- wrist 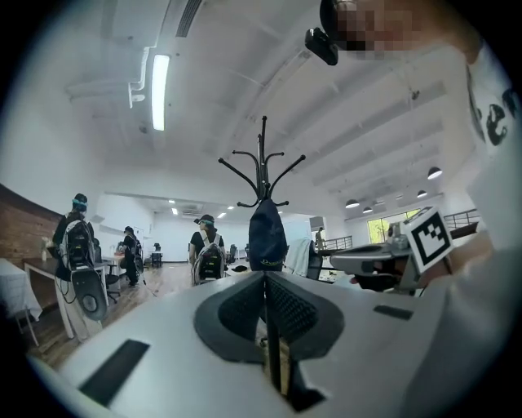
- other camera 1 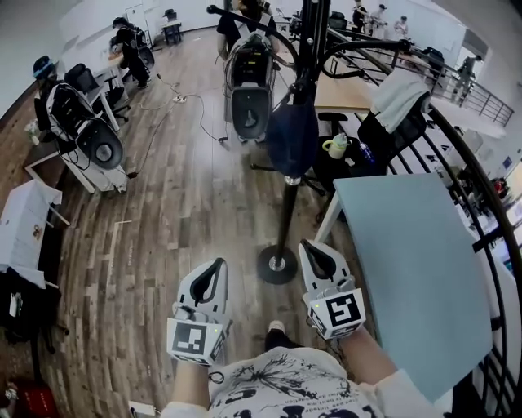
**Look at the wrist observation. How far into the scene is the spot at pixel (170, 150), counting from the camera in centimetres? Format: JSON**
{"answer_cm": 248}

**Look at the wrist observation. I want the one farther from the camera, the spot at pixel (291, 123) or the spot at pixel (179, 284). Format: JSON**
{"answer": "spot at pixel (179, 284)"}

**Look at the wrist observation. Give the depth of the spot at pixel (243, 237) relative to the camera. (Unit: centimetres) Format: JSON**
{"answer_cm": 630}

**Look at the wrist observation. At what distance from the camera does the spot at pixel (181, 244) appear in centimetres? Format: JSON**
{"answer_cm": 522}

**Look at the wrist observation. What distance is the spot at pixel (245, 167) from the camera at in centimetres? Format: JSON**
{"answer_cm": 364}

